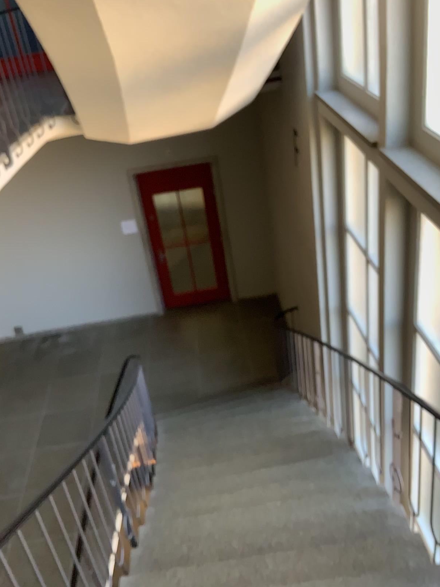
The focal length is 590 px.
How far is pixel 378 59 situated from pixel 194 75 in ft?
4.02

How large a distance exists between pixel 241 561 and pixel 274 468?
4.64 feet

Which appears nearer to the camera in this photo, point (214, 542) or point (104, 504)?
point (104, 504)

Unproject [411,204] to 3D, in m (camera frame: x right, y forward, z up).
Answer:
(1.06, 3.23, 0.49)

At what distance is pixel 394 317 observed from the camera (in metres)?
3.93

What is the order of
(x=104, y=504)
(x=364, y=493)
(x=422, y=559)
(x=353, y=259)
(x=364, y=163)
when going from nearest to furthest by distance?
(x=422, y=559)
(x=104, y=504)
(x=364, y=493)
(x=364, y=163)
(x=353, y=259)

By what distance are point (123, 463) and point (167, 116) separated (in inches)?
107

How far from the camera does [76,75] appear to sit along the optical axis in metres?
3.67

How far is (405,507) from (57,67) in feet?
11.2

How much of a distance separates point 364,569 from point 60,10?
121 inches

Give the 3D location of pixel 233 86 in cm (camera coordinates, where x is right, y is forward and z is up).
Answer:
(10, 438, 154)

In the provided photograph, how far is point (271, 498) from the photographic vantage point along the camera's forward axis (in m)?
3.95

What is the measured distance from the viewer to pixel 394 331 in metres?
3.94

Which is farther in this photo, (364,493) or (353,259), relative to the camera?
(353,259)

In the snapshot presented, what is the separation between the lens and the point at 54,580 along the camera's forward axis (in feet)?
7.44

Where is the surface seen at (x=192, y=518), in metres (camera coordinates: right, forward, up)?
(-0.18, 3.83, -1.45)

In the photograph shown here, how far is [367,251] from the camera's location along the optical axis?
4498 mm

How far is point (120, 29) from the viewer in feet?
9.66

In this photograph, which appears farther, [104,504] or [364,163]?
[364,163]

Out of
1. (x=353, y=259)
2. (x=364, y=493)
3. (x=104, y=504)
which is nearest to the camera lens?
(x=104, y=504)

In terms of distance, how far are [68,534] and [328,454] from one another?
270 cm

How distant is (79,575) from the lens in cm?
258

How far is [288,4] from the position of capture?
3220 millimetres
